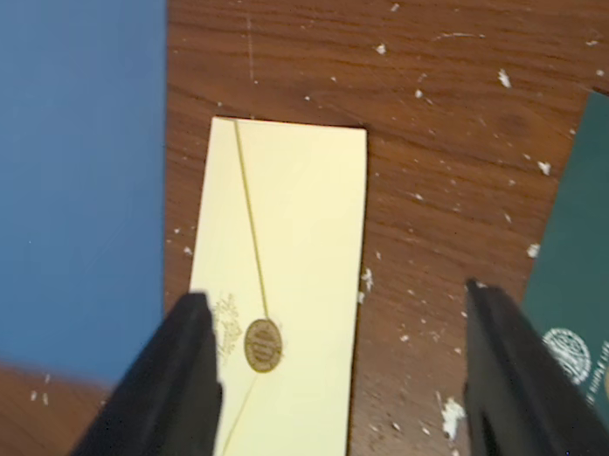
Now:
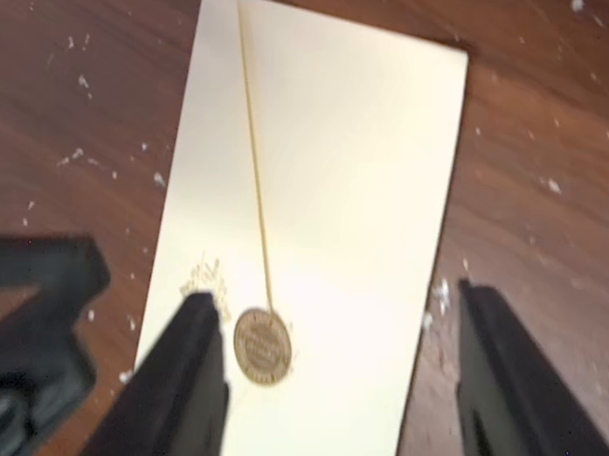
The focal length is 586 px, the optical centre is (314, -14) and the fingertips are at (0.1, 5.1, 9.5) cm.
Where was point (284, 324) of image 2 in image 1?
[276, 326]
